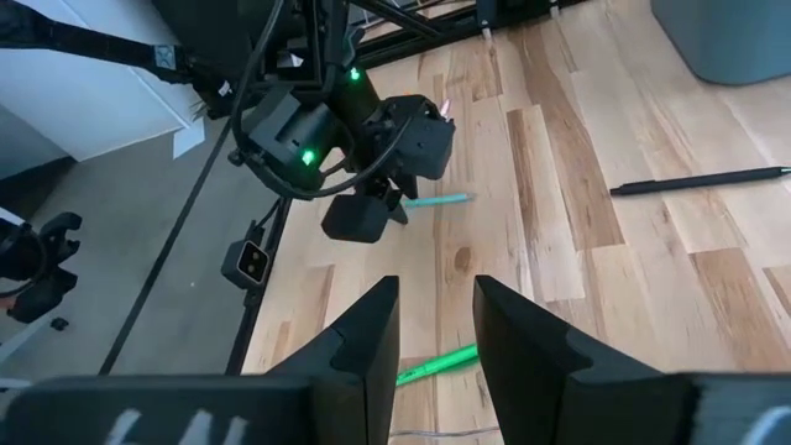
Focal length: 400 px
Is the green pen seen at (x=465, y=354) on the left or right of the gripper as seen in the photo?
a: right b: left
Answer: a
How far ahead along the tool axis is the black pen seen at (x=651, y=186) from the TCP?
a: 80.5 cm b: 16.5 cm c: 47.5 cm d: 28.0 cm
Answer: d
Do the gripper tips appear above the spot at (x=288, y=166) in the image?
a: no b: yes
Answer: a
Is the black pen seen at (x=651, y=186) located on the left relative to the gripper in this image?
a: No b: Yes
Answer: a
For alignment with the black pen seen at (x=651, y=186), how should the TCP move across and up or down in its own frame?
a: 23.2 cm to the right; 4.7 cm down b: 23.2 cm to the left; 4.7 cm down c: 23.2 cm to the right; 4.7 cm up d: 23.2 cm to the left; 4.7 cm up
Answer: a
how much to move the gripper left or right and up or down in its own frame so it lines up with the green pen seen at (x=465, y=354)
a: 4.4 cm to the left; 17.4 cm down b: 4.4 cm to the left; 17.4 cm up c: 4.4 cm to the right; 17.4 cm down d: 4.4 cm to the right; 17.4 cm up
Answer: c
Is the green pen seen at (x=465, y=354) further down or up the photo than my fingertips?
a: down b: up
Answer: a
